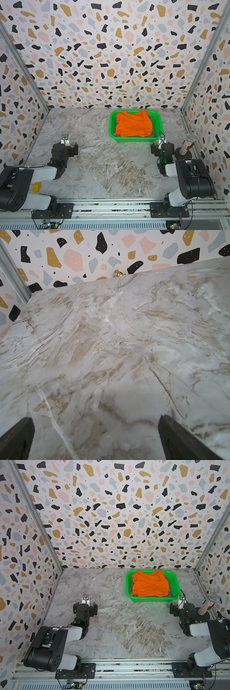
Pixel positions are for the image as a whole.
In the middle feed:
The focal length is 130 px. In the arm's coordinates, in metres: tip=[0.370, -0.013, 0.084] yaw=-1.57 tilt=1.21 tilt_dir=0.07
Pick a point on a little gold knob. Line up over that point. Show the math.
Little gold knob: at (118, 273)
Spot straight below the gripper: (108, 439)
Gap right in the image ≈ 0.059 m
Gap up in the image ≈ 0.403 m
Image right, in the arm's axes = (cos(yaw), sin(yaw)) = (cos(-1.57), sin(-1.57)) = (0.001, -1.000)
Image up, in the arm's axes = (-sin(yaw), cos(yaw)) = (1.000, 0.001)
Move = gap right × image right + gap up × image up = 0.059 × (0.001, -1.000) + 0.403 × (1.000, 0.001) = (0.403, -0.059) m
Target = tip + move = (0.370, -0.013) + (0.403, -0.059) = (0.773, -0.072) m
Length of the move = √(0.403² + (-0.059)²) = 0.407 m
Lined up before moving (within 0.02 m)? 0.407 ≥ 0.02, so no
